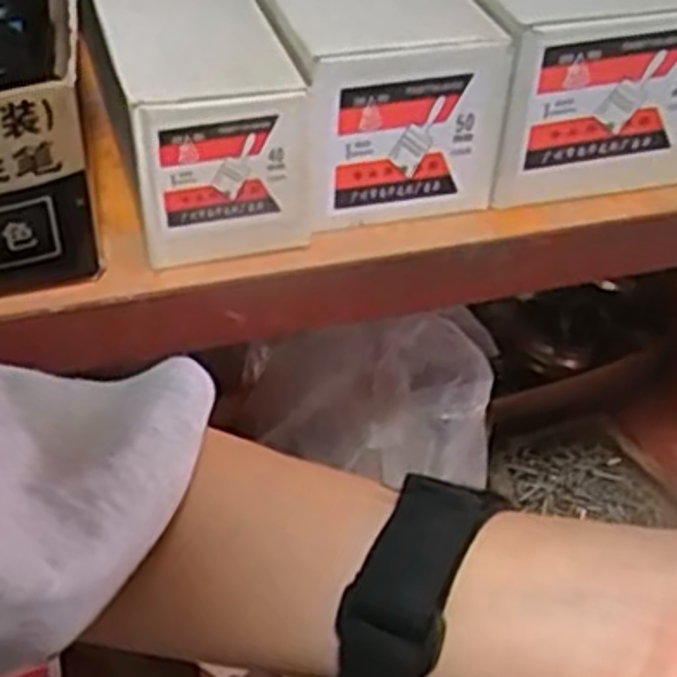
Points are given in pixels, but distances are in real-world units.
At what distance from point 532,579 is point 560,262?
180mm

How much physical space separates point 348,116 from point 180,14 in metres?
0.081

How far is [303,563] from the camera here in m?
0.276

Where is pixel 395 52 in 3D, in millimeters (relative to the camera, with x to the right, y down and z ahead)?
(20, -102, 358)

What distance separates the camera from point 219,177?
0.363m

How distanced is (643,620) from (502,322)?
58.6 cm

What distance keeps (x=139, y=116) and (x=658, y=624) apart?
0.219m

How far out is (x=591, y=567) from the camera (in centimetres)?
25.1

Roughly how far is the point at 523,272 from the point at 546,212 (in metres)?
0.045

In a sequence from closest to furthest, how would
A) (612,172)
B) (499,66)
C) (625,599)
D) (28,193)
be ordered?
1. (625,599)
2. (28,193)
3. (499,66)
4. (612,172)

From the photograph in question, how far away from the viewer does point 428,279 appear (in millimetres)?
391

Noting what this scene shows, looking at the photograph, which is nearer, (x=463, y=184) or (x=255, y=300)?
(x=255, y=300)

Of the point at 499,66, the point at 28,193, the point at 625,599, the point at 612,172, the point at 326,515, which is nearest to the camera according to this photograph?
the point at 625,599

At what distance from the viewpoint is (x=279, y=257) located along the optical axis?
15.57 inches

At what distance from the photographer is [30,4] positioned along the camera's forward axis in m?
0.452

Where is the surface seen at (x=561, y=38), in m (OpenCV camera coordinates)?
(0.083, -0.111, 0.373)

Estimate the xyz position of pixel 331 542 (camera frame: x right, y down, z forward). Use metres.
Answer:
(-0.002, 0.054, 0.276)

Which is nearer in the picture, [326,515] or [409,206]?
[326,515]

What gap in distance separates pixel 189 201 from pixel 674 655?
0.719 ft

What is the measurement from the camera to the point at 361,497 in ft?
0.928

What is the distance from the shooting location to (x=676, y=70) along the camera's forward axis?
0.401 meters

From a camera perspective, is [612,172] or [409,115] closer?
[409,115]

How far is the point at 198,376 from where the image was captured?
31.3 cm
